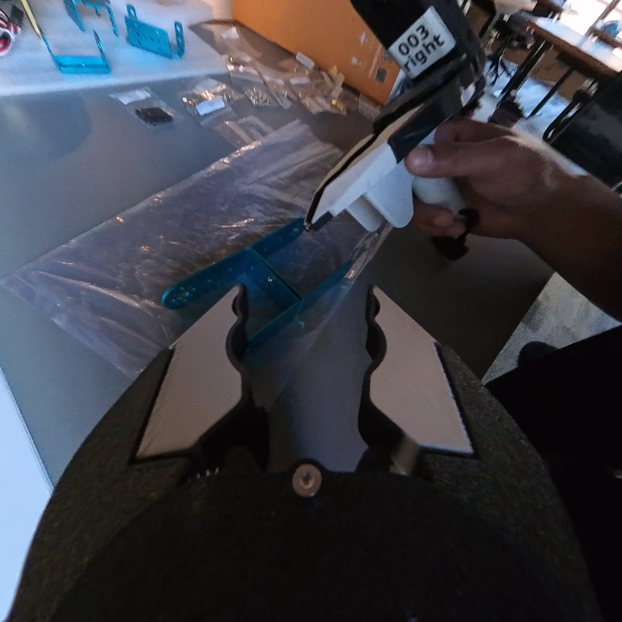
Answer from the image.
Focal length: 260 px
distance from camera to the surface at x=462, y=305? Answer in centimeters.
About 24.5 centimeters from the camera.

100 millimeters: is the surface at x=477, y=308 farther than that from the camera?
yep

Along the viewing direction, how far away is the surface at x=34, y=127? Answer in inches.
It's roughly 8.5 inches from the lens.

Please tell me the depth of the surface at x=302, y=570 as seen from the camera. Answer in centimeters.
Looks like 4.1 centimeters.

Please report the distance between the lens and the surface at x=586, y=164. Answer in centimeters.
About 159.0 centimeters from the camera.

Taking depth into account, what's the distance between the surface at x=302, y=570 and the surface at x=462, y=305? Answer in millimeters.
Roughly 254 millimeters.

